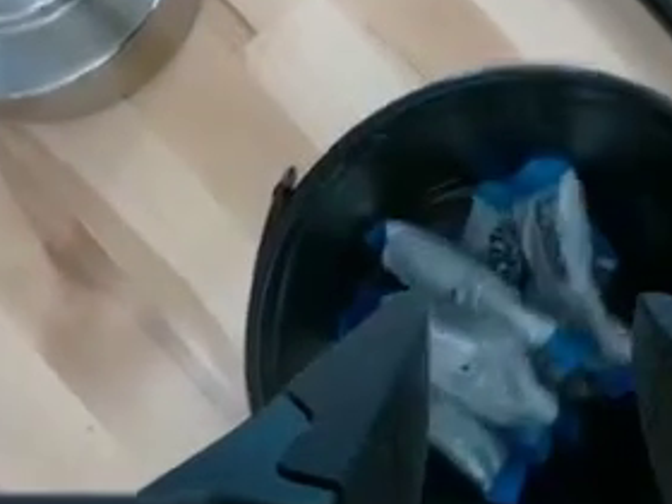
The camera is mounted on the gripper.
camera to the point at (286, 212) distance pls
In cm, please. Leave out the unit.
20.0
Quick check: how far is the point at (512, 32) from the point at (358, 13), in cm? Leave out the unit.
6.3
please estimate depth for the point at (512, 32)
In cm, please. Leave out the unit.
30.8
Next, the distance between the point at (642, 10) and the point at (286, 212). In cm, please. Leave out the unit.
19.4
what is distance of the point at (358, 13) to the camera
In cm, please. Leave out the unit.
31.6
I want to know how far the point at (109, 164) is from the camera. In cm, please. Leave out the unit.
32.4
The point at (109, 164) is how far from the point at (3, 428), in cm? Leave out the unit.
10.7
